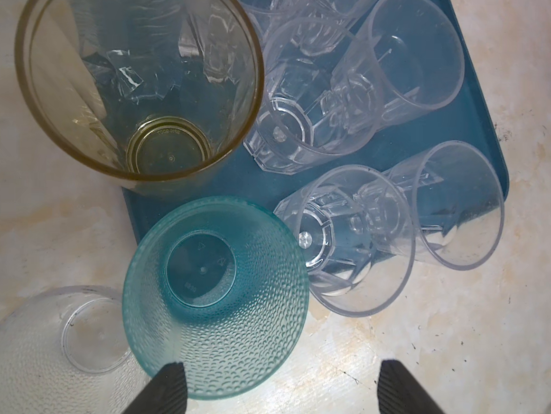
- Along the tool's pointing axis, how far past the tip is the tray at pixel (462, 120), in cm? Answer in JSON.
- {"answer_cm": 29.7}
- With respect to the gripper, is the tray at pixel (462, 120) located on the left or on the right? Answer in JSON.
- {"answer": "right"}
